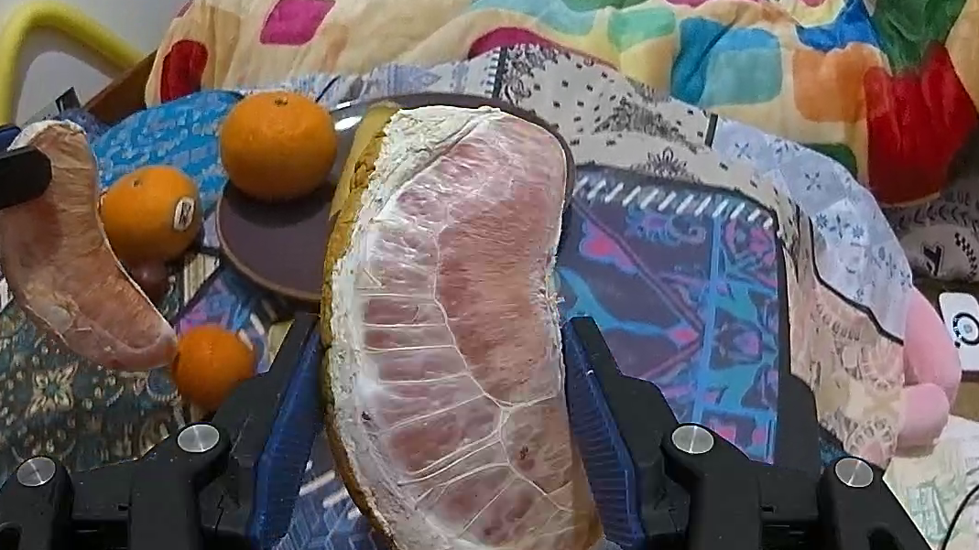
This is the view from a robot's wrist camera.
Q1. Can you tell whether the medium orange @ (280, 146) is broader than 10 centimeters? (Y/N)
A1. N

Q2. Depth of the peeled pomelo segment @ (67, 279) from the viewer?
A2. 16.4 centimeters

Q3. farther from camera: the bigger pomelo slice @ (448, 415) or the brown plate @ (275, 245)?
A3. the brown plate

